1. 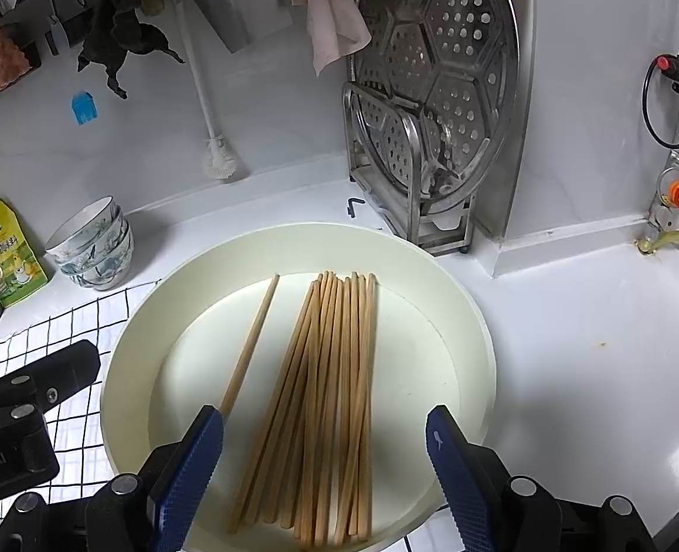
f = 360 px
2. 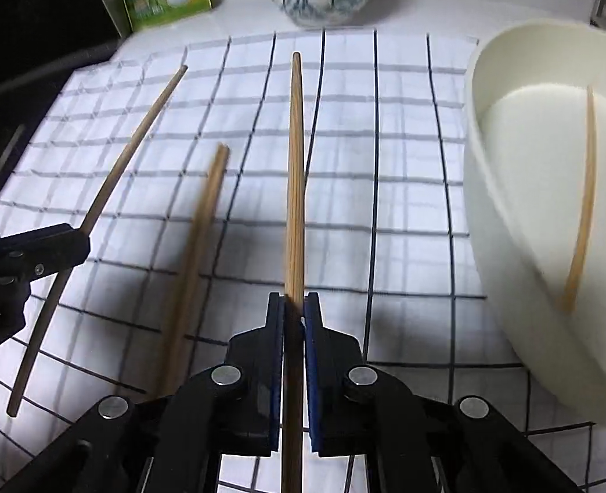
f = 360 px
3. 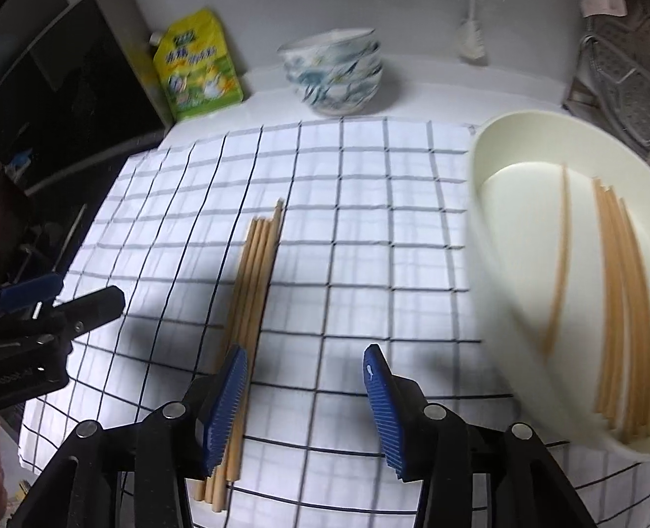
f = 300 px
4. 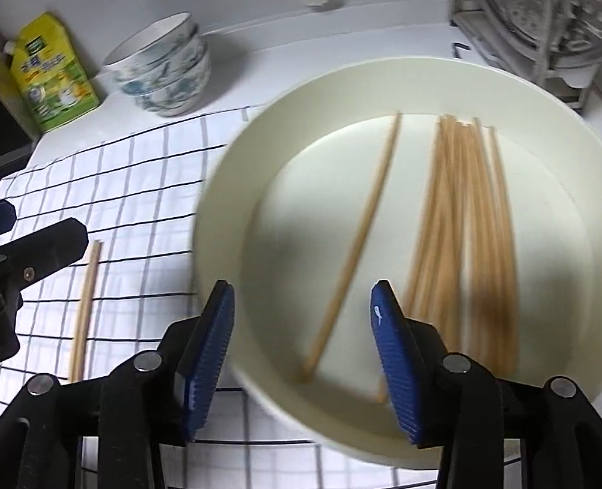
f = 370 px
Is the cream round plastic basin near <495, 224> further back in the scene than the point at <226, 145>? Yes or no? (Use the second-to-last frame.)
no
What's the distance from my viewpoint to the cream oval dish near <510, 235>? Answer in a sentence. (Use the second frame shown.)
The cream oval dish near <510, 235> lies at roughly 114 millimeters from the camera.
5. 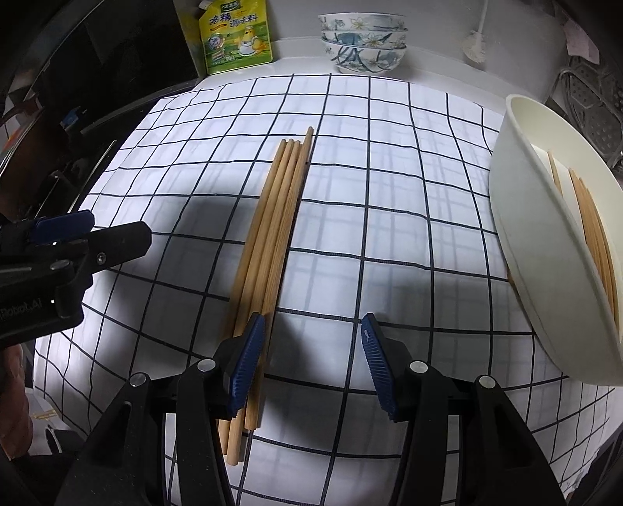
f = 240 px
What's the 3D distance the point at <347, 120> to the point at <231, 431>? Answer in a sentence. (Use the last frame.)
The distance separating the point at <347, 120> and the point at <231, 431> is roughly 270 millimeters.
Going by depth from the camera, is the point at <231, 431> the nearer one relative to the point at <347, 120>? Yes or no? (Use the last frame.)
yes
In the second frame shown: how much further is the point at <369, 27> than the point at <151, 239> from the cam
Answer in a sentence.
How much farther the point at <369, 27> is than the point at <151, 239> from the camera: 86 millimeters.
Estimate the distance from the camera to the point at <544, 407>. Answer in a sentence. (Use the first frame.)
The point at <544, 407> sits 266 millimeters from the camera.
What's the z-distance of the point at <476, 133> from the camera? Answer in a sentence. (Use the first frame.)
The range from the camera to the point at <476, 133> is 252 millimeters.
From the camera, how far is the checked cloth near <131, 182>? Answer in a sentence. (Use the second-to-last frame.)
The camera is separated from the checked cloth near <131, 182> by 370 millimeters.
